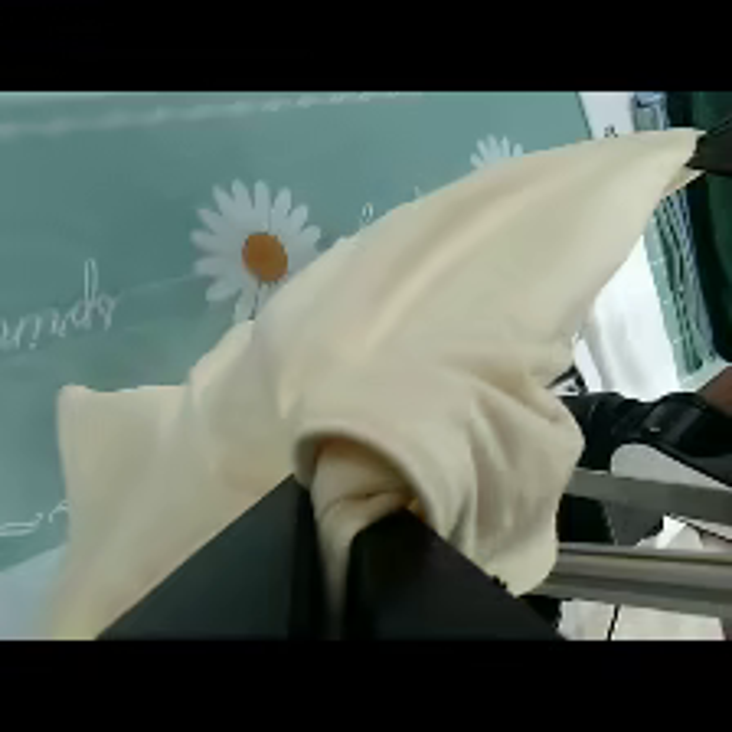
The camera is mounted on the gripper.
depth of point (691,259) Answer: approx. 0.942 metres
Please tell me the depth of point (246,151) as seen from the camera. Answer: approx. 0.571 metres
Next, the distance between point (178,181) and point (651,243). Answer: approx. 0.581 metres
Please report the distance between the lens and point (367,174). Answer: approx. 0.646 metres
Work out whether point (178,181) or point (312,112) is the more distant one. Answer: point (312,112)
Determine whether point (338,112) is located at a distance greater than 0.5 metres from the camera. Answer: yes
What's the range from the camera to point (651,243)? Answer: approx. 0.884 metres
